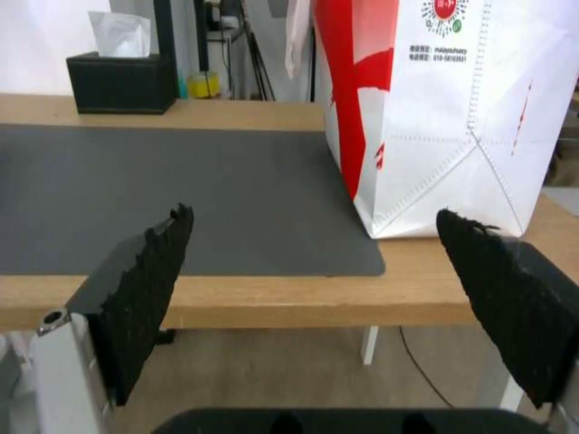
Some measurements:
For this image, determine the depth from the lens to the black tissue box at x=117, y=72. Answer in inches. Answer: ~25.9 inches.
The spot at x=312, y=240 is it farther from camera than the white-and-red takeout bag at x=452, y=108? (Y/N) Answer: Y.
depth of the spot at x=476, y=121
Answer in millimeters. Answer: ~291 millimeters.
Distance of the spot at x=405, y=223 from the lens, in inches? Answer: ~12.9 inches.
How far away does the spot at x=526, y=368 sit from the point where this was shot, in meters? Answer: ~0.082 meters.
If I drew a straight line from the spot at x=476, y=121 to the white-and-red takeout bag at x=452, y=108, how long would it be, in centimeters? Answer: ~2.9 centimeters.
